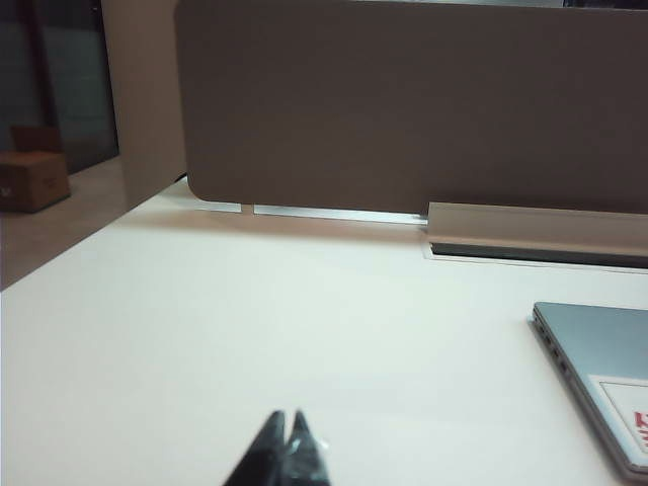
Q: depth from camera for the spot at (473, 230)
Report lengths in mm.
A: 749 mm
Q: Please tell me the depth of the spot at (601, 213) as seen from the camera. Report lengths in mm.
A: 729 mm
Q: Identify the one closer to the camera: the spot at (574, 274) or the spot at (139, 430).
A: the spot at (139, 430)
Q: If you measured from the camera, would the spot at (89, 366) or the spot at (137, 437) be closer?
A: the spot at (137, 437)
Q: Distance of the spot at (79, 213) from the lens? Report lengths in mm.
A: 2976 mm
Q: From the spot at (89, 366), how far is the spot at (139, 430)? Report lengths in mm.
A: 105 mm
